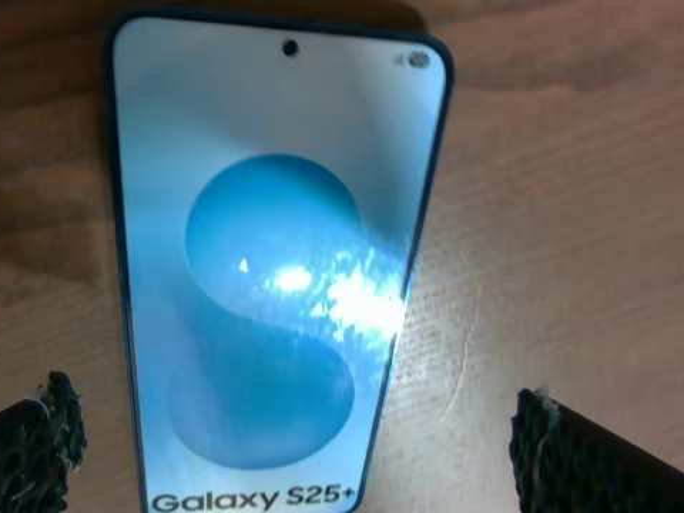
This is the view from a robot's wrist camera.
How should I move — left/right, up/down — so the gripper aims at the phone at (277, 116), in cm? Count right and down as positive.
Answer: -0.5, -5.5
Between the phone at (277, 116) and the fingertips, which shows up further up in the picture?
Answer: The phone at (277, 116)
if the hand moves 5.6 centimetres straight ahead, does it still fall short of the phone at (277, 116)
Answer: Nope
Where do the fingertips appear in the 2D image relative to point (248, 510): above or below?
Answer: Above
